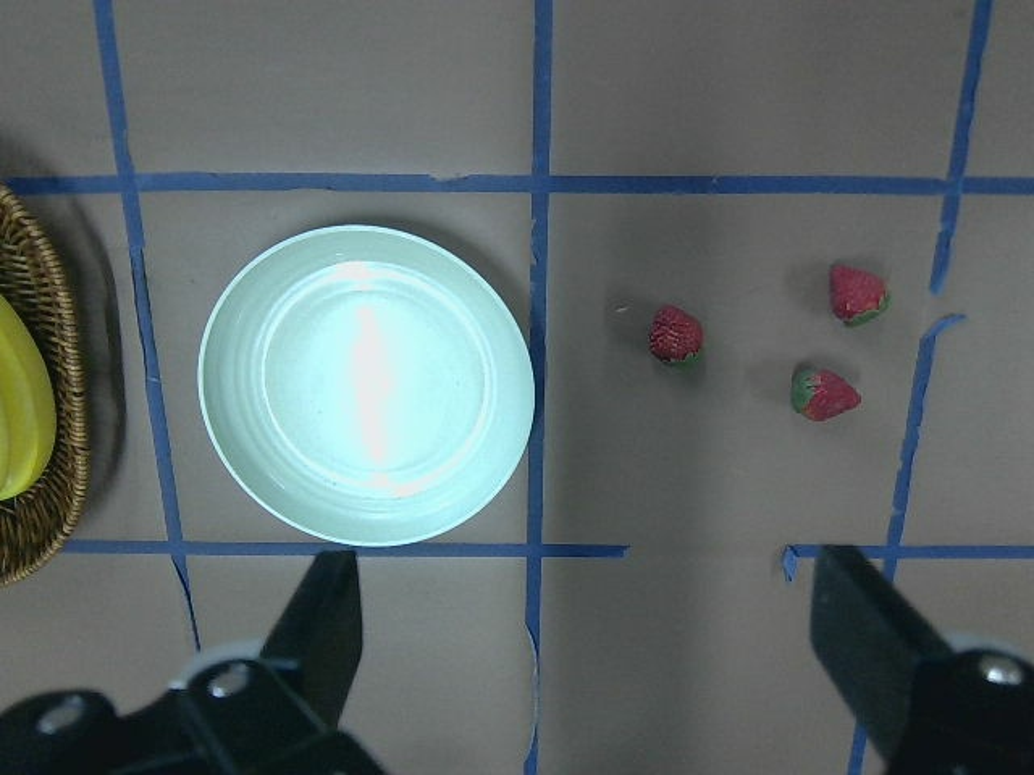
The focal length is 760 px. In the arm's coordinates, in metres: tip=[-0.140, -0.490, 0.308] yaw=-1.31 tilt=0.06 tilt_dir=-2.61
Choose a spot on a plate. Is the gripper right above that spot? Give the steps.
Plate: pixel (367, 386)
Spot straight below the gripper: (551, 314)
Error right in the image ~ -0.113 m
Error up in the image ~ -0.042 m
Image right, in the arm's axes = (cos(yaw), sin(yaw)) = (cos(-1.31), sin(-1.31)) = (0.258, -0.966)
Image up, in the arm's axes = (-sin(yaw), cos(yaw)) = (0.966, 0.258)
Move = error right * image right + error up * image up = -0.113 * (0.258, -0.966) + (-0.042) * (0.966, 0.258) = (-0.070, 0.098) m
Target = tip + move = (-0.140, -0.490) + (-0.070, 0.098) = (-0.210, -0.392) m
Distance to move = sqrt((-0.070)**2 + 0.098**2) = 0.120 m
Lined up (within 0.02 m)? 0.120 >= 0.02, so no
